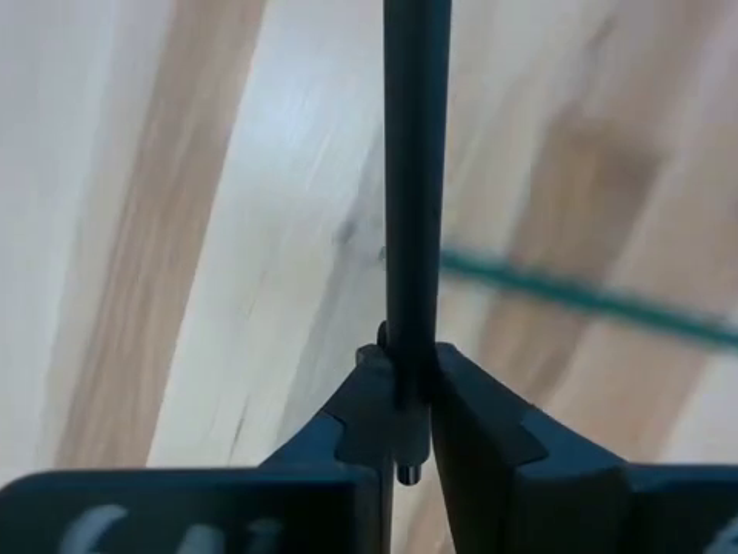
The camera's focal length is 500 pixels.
Now find how far the black pen near (414, 183) is from the spot at (546, 154). I need it in cm.

9.6 centimeters.

Please compute the straight-line distance between the spot at (263, 270) and the spot at (176, 233). I need it in cm.

3.4 centimeters.

How far do you reckon the spot at (202, 370) is from the spot at (136, 282)? I need it in cm.

4.0 centimeters.

